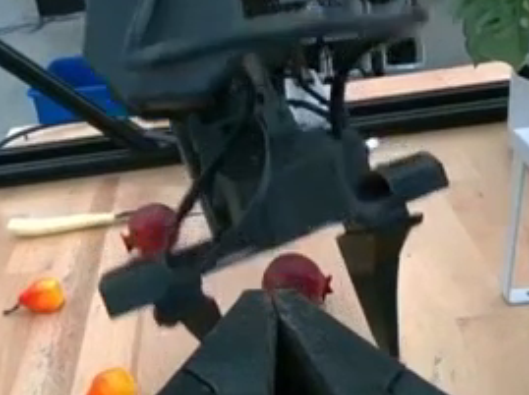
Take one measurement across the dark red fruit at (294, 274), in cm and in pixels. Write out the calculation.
True span ~ 5.0 cm
Edge pixels: (267, 268), (330, 284)
Apparent span = sqrt((330 - 267)**2 + (284 - 268)**2) = 65 px
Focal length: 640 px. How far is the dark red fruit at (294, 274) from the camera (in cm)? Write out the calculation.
Depth = focal length * true span / apparent span = 640 * 5.0 / 65 = 49.2 cm
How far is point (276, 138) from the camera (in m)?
0.27
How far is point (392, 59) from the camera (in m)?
2.40
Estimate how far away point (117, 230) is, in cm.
63.4
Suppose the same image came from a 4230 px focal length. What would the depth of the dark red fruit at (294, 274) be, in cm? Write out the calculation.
Depth = focal length * true span / apparent span = 4230 * 5.0 / 65 = 325.4 cm
